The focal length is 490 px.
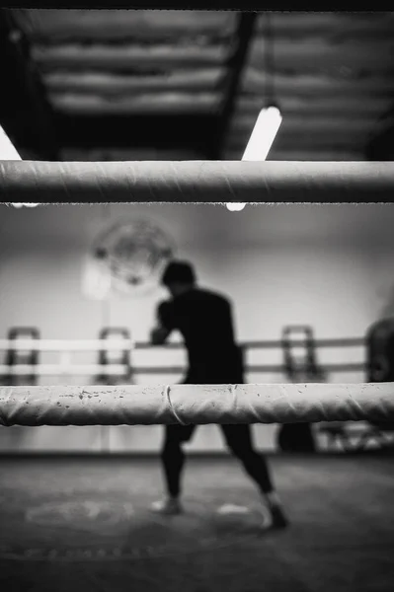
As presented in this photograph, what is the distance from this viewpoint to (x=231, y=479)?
380 centimetres

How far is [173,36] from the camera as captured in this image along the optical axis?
12.7 ft

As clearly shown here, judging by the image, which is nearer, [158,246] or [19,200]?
[19,200]

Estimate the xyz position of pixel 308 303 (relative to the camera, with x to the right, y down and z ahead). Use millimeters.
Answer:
(1376, 91, 6059)

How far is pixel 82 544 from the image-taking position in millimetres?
2133

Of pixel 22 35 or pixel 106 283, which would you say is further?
pixel 106 283

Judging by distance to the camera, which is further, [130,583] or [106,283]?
[106,283]

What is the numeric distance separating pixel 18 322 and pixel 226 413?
5.36 meters

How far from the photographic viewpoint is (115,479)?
3805 mm

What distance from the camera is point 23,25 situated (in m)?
3.70

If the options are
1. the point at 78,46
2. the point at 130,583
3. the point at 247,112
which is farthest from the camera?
the point at 247,112

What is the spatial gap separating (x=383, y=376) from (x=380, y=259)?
186cm

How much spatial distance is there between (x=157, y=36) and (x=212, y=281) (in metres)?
2.89

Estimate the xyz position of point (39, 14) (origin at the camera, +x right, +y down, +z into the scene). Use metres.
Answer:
(-1.15, -2.07, 3.60)

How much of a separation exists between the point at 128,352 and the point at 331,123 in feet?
11.2

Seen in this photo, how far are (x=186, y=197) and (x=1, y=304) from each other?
537 cm

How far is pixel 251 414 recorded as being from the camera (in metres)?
1.01

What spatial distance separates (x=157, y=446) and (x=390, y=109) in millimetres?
4431

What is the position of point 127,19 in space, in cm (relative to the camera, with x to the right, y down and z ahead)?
(-52, -207, 367)

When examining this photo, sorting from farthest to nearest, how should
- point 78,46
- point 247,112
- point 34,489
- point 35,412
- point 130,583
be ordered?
point 247,112
point 78,46
point 34,489
point 130,583
point 35,412

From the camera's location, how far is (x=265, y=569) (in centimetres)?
178

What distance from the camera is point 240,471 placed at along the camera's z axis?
417 cm

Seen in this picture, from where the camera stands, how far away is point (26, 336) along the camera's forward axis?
5.89 metres
